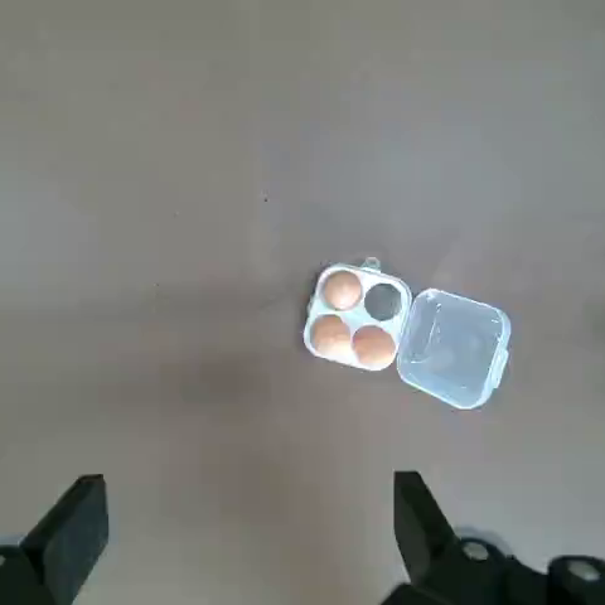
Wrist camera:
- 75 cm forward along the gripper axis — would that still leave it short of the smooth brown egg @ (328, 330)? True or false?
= false
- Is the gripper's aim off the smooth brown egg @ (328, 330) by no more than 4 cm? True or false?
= false
